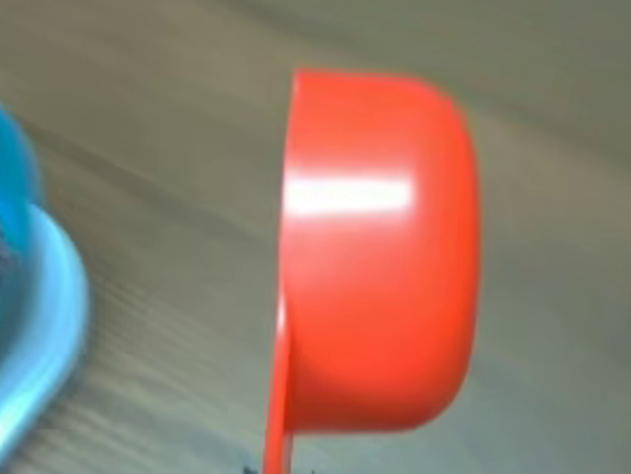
Which object lies further away from the lens, the spot at <543, 306> or the spot at <160, 120>?
Answer: the spot at <160, 120>
Which would the camera see as farther away: the spot at <451, 73> or the spot at <113, 395>?
Answer: the spot at <451, 73>
Can you measure the spot at <453, 139> to the spot at <428, 34>?
Answer: 41.2 centimetres
For this image, determine the depth of the spot at <453, 139>.
Answer: 11.8 centimetres
Measure the spot at <543, 306> to the spot at <557, 181>, straight line.
Answer: 8.5 centimetres
I'm wondering how far the spot at <113, 395> is from the spot at <160, 120>.
Answer: 17.6 centimetres
Camera distance of the spot at <557, 181>?
Answer: 44.5 centimetres
How far into the scene is the spot at <428, 34>, counting from the camera?
Answer: 50.9 centimetres
